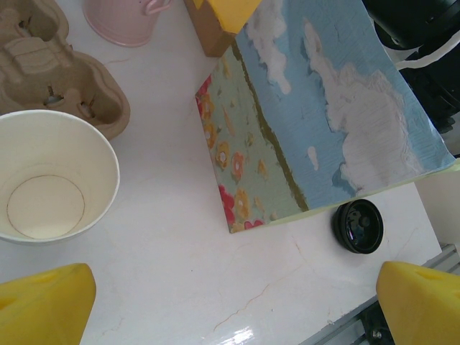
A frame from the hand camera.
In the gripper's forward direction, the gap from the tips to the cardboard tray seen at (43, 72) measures 0.22 m.
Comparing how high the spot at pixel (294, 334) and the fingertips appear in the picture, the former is lower.
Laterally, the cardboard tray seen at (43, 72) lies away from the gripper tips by 0.19 m to the left.
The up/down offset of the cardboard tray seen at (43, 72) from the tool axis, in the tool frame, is 0.04 m up.
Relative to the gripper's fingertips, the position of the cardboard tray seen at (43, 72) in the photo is higher.
